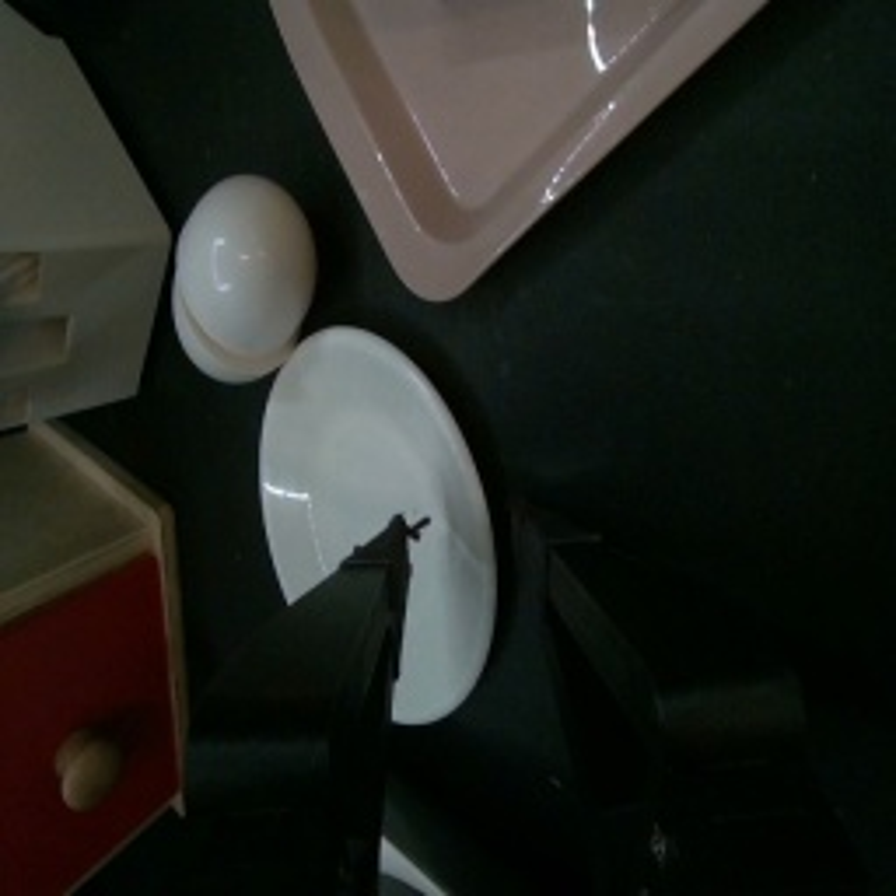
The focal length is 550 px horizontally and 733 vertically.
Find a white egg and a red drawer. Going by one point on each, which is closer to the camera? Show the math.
White egg: pixel (250, 278), depth ≈ 14.8 cm
Red drawer: pixel (82, 649), depth ≈ 23.5 cm
Depths: 14.8 < 23.5
Closer to the camera: white egg
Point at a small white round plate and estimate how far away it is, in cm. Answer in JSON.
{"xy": [369, 474], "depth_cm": 17.2}
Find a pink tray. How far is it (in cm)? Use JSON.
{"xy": [526, 110], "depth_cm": 12.0}
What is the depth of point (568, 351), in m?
0.128
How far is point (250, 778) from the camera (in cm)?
7.0
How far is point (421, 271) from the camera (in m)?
0.134
